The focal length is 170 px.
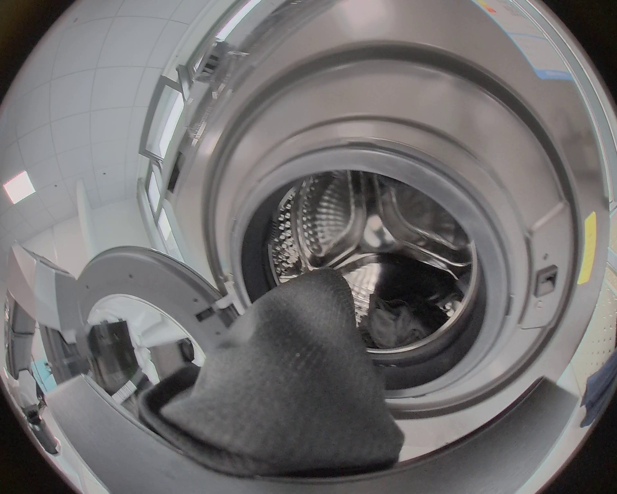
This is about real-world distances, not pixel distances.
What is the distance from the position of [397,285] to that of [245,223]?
16.28 inches

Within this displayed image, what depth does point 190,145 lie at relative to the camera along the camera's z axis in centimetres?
18.0

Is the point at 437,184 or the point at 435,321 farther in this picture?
the point at 435,321

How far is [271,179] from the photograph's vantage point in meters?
0.140

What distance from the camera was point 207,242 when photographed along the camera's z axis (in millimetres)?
252

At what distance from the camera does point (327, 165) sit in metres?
0.111

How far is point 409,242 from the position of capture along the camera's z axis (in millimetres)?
353

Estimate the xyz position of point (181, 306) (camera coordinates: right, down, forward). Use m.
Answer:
(-0.208, 0.100, 0.223)

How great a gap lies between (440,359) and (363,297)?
0.343m

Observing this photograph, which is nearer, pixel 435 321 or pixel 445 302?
pixel 435 321

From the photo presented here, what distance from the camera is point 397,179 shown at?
0.091 m

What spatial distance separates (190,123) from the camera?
159 mm

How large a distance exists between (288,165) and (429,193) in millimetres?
104

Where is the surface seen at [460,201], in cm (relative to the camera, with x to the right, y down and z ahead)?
(9.0, -2.6, 7.6)

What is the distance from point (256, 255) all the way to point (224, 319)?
5.09 inches

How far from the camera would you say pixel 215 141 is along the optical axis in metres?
0.155

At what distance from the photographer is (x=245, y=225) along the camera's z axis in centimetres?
18.2

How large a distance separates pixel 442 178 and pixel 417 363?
245 mm

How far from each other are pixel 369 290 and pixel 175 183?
543 mm

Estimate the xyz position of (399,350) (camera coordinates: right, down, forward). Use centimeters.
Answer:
(14.9, 17.0, 22.4)

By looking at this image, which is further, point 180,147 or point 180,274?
point 180,274

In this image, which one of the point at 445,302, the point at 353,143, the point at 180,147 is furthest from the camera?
the point at 445,302

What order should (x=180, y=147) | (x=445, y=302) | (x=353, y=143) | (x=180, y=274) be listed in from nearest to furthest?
(x=353, y=143) < (x=180, y=147) < (x=180, y=274) < (x=445, y=302)
